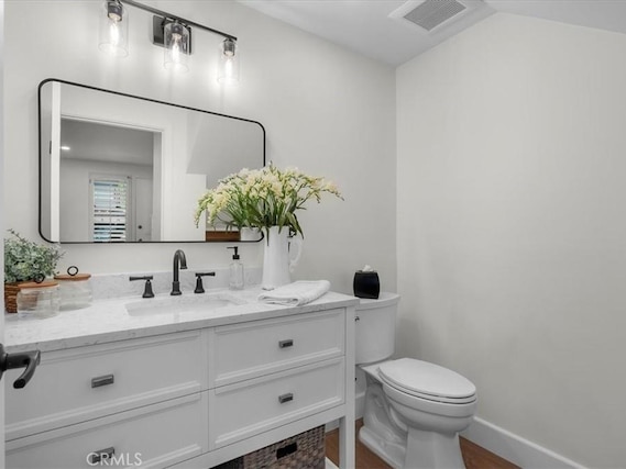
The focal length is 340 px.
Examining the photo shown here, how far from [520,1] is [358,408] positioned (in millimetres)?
2427

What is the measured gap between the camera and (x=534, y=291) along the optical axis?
1841mm

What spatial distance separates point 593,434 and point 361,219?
5.20 feet

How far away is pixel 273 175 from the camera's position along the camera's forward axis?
1.59 meters

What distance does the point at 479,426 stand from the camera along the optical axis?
2.03 meters

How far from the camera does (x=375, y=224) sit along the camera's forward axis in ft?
8.00

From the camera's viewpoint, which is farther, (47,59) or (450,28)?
(450,28)

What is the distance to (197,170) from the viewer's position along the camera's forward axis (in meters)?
1.75

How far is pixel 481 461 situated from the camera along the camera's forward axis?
1.88 meters

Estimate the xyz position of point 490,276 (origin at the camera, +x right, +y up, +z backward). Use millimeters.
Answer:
(1024, -243, -2023)

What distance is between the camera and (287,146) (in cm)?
206

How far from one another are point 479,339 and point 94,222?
2.15 metres

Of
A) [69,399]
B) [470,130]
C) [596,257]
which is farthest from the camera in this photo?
[470,130]

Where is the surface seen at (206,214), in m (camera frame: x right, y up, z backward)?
(-0.56, 0.10, -1.75)

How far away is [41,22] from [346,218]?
1802 millimetres

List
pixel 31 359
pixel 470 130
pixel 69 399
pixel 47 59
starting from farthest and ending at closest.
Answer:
1. pixel 470 130
2. pixel 47 59
3. pixel 69 399
4. pixel 31 359

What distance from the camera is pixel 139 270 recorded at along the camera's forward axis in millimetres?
1569

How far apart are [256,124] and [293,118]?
0.27 meters

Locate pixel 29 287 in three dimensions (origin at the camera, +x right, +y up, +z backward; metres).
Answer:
(-0.94, -0.17, -1.09)

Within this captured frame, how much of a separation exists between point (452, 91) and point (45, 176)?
2.27 meters

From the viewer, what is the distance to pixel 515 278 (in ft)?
6.28

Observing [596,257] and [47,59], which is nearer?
[47,59]

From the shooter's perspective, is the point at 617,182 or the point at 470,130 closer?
the point at 617,182
